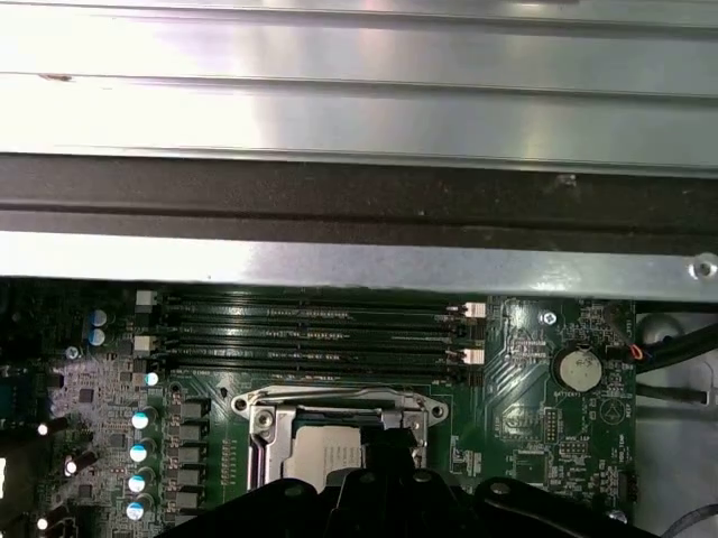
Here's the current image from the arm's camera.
What's the distance to the point at 241,250 from the camera position?

Maybe 0.066m.

What's the distance from my viewpoint to the memory sticks located at 304,330?

I'd say 0.212m.

Range to the point at 274,487?

I'd say 0.108m.

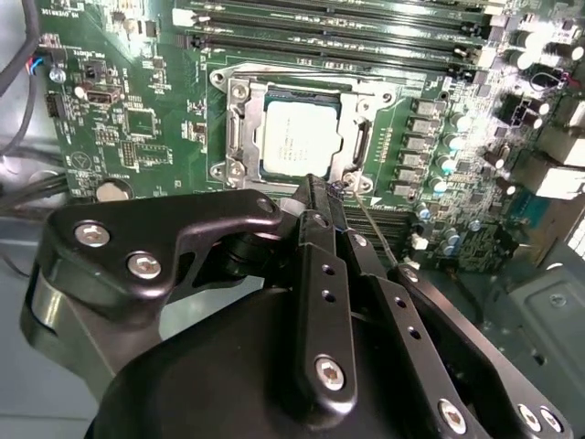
What's the distance to the point at 568,339 from the camera position?

Maybe 0.180m.

What's the distance from my viewpoint to the point at 246,322?

I'd say 0.075m.

Range to the point at 281,349?

I'd say 0.072m.

